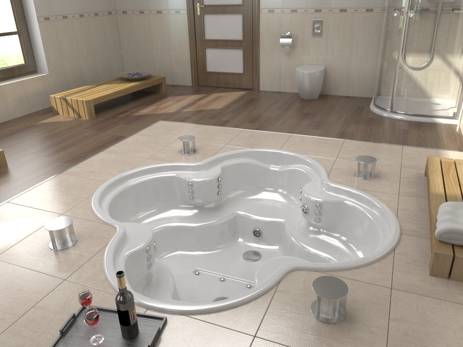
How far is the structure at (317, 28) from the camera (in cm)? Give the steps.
Edges: (317, 19), (316, 36)
Real size: about 21.6 cm
Size in the image = sqrt((317 - 316)^2 + (36 - 19)^2) = 17 px
Focal length: about 400 px
Distance = focal length * real size / size in the image = 400 * 21.6 / 17 = 508.2 cm
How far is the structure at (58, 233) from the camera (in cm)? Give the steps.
Edges: (56, 217), (64, 248)
Real size: about 18.6 cm
Size in the image = sqrt((64 - 56)^2 + (248 - 217)^2) = 32 px
Distance = focal length * real size / size in the image = 400 * 18.6 / 32 = 232.5 cm
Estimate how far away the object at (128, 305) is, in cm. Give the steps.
Edges: (119, 271), (131, 339)
Real size: about 27.6 cm
Size in the image = sqrt((131 - 119)^2 + (339 - 271)^2) = 69 px
Distance = focal length * real size / size in the image = 400 * 27.6 / 69 = 160.0 cm
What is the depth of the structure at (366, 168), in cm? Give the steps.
Edges: (365, 155), (365, 179)
Real size: about 17.7 cm
Size in the image = 179 - 155 = 24 px
Distance = focal length * real size / size in the image = 400 * 17.7 / 24 = 295.0 cm
